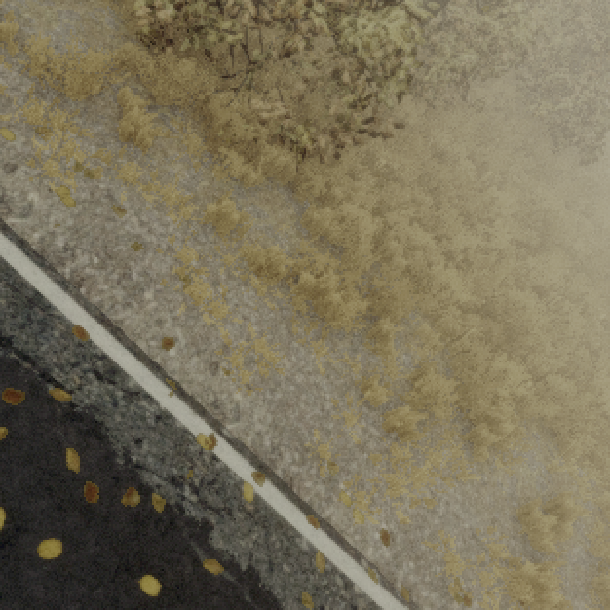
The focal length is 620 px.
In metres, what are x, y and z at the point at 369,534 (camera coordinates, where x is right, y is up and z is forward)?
(0.53, -2.05, 5.83)

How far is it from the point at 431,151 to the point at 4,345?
319 inches

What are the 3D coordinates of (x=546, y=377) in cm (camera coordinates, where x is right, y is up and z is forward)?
(315, -94, 890)

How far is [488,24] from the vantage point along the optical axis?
9.90 meters

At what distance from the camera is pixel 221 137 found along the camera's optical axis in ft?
21.8

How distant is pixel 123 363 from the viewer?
4783mm

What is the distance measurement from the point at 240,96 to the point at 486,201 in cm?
453

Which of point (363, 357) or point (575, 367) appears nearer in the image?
point (363, 357)

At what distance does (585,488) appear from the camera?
27.8 ft

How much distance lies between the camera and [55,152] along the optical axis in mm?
5438

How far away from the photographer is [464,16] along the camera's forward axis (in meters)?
9.64

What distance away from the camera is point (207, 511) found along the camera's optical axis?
4682 mm

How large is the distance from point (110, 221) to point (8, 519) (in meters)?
2.76

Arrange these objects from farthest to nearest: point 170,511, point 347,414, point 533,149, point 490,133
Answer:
point 533,149
point 490,133
point 347,414
point 170,511

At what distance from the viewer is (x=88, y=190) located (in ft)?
18.1

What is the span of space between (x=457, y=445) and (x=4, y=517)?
5.02 metres

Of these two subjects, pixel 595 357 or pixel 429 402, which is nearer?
pixel 429 402

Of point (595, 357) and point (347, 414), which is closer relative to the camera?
point (347, 414)

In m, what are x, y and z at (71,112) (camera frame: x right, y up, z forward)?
(-2.31, 1.90, 5.78)

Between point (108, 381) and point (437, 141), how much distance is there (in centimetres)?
759

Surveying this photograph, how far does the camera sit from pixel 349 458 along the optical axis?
6.14 m

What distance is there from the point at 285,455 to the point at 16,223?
9.98 ft

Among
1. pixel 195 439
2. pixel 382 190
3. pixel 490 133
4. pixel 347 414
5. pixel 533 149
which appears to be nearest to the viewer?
pixel 195 439
